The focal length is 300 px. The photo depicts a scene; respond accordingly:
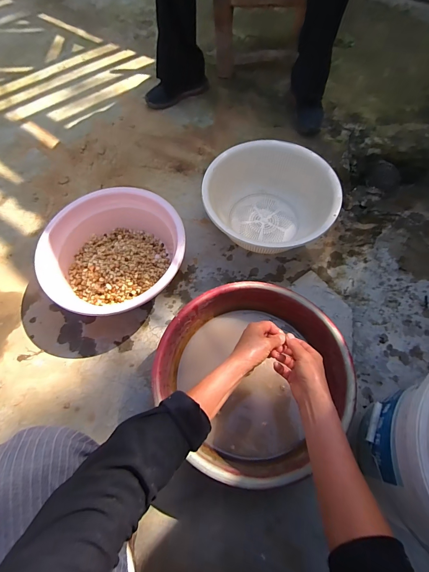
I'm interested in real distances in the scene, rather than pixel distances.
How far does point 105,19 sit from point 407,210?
170.3 cm

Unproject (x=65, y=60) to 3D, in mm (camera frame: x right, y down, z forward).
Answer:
(-693, -1050, 1385)

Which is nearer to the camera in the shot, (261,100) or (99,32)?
(261,100)

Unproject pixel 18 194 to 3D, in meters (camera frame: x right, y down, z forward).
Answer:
(-0.678, -0.317, 1.028)

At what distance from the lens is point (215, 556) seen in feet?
1.90

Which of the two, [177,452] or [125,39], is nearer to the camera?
[177,452]

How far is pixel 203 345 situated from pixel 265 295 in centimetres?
19.6

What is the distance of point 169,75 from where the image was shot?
1.09 m

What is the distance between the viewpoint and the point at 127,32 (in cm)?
144.9

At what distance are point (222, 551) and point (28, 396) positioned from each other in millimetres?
557

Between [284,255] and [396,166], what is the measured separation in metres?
0.59

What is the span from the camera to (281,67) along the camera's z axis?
1.22m

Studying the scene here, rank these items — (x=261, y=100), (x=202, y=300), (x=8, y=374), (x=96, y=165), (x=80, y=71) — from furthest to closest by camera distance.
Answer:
(x=80, y=71) → (x=261, y=100) → (x=96, y=165) → (x=8, y=374) → (x=202, y=300)

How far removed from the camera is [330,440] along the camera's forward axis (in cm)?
40.6

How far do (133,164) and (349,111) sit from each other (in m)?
0.83

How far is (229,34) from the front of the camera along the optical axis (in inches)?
45.34

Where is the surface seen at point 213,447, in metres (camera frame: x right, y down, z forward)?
(-0.003, 0.325, 0.597)

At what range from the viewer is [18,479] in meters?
0.30

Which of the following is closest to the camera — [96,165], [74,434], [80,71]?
[74,434]

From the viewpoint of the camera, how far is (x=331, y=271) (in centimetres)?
86.0

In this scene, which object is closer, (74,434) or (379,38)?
(74,434)

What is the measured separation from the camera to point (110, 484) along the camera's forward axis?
0.30 m

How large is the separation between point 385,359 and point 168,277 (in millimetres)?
557
